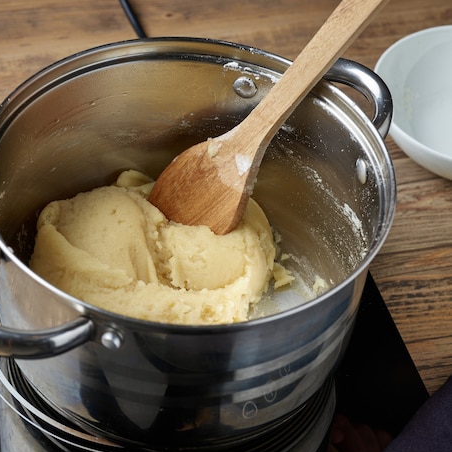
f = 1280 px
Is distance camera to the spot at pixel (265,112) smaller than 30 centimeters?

No.

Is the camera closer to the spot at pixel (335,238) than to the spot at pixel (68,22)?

Yes.

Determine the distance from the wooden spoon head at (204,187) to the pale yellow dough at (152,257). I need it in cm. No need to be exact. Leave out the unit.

5

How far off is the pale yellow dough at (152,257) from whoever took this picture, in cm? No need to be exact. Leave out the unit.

71

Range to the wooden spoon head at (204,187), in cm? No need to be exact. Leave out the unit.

71

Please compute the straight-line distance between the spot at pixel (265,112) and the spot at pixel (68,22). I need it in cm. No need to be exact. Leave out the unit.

25

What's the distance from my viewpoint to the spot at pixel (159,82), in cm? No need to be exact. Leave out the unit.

71

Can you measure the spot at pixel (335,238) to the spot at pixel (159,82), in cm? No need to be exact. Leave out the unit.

13

